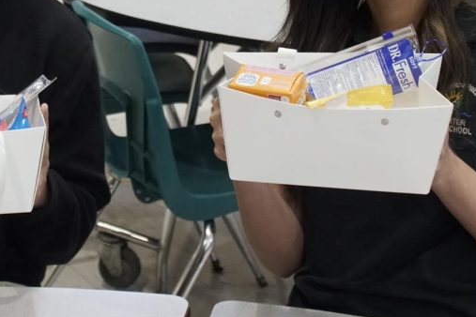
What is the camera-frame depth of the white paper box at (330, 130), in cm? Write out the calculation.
Edge pixels: (220, 117), (449, 125)
Real size parallel to the image plane ≈ 22.5 cm
Size in pixels = √((449 − 220)² + (125 − 117)²) = 229 px
Focal length ≈ 1230 px
Depth = focal length × real size ÷ size in pixels = 1230 × 22.5 ÷ 229 = 120.9 cm
